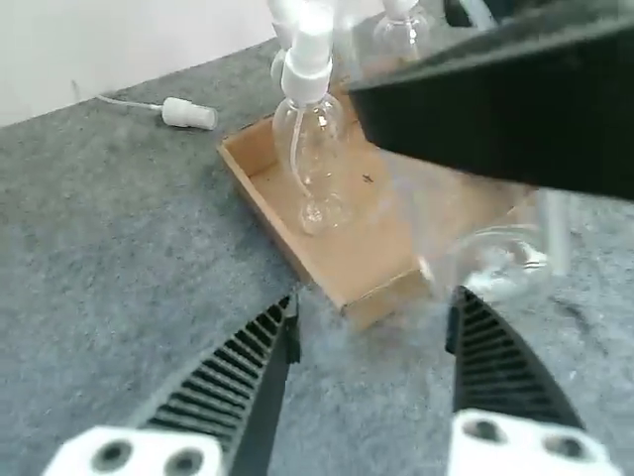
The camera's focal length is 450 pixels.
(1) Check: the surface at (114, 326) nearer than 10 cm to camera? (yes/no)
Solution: no
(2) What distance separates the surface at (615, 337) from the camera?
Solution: 25 cm
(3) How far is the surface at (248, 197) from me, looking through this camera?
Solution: 31 cm
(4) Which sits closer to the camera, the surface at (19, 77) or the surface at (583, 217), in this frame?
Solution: the surface at (583, 217)
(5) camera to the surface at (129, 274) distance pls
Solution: 30 cm
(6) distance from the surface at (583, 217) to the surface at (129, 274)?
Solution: 30 cm
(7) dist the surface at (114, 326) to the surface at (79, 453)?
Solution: 23 cm
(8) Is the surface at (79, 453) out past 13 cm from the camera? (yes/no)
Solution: no
